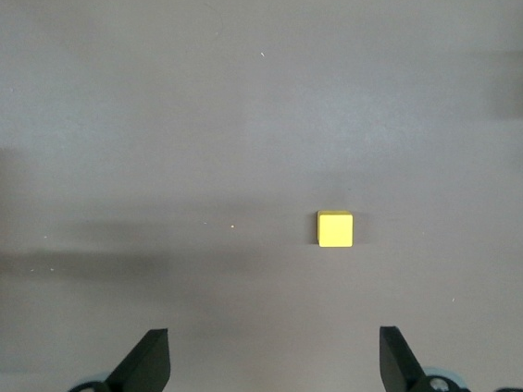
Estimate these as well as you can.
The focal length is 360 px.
- the yellow block L/R of the fingertips: Right.
- fingertip approach offset of the yellow block: 376 mm.
